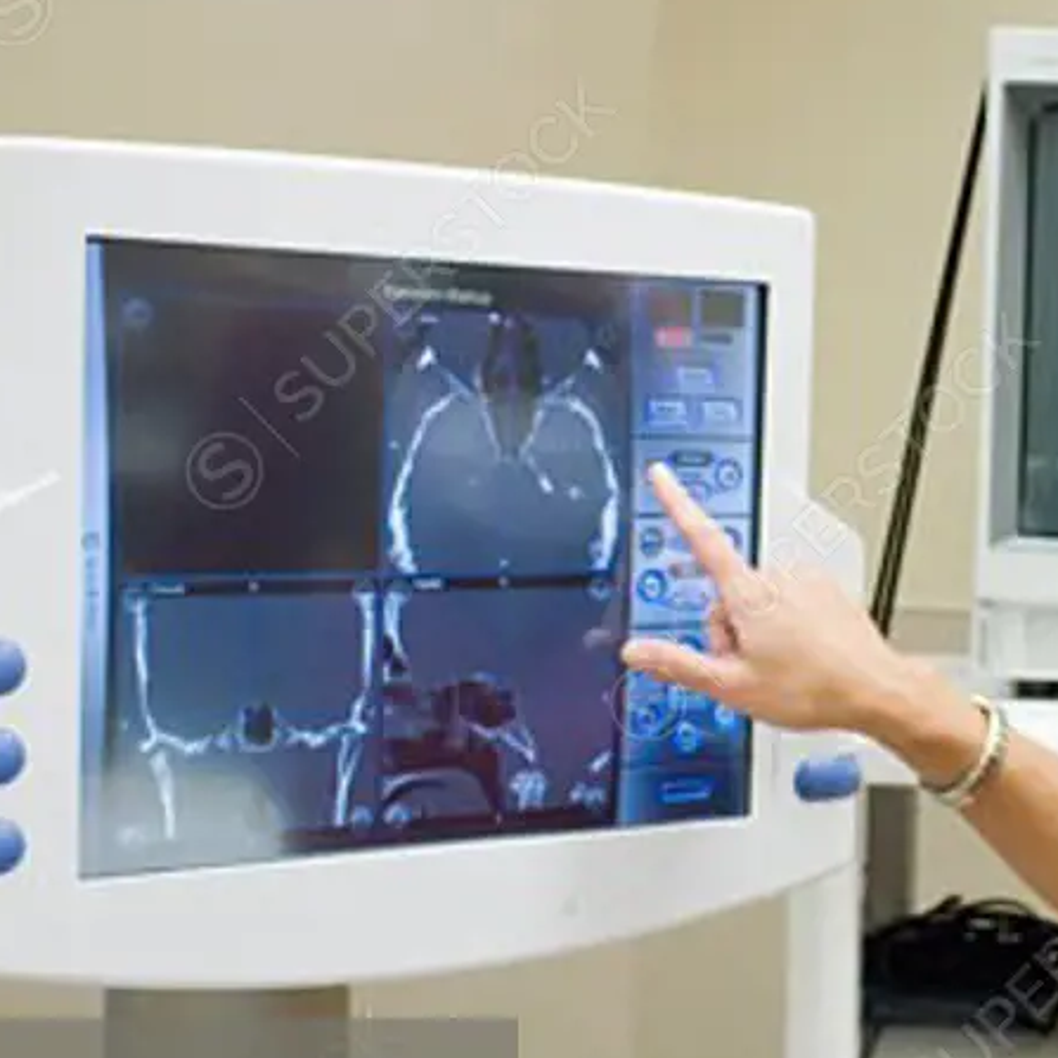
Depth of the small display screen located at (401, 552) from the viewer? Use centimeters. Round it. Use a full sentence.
In this image, the depth of the small display screen located at (401, 552) is roughly 159 centimeters.

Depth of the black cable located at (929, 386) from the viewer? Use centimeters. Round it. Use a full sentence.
In this image, the depth of the black cable located at (929, 386) is roughly 233 centimeters.

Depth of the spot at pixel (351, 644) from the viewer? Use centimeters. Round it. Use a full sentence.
In this image, the depth of the spot at pixel (351, 644) is roughly 158 centimeters.

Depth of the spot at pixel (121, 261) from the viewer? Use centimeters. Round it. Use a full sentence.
In this image, the depth of the spot at pixel (121, 261) is roughly 149 centimeters.

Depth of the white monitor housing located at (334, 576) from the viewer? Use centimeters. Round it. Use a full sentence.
In this image, the depth of the white monitor housing located at (334, 576) is roughly 157 centimeters.

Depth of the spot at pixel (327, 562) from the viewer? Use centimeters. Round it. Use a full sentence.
In this image, the depth of the spot at pixel (327, 562) is roughly 156 centimeters.

